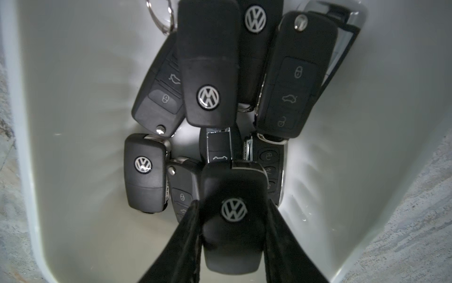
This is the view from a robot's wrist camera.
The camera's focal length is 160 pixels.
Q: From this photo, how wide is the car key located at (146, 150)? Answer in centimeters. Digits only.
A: 3.3
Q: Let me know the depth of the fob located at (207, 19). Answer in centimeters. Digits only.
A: 7.6
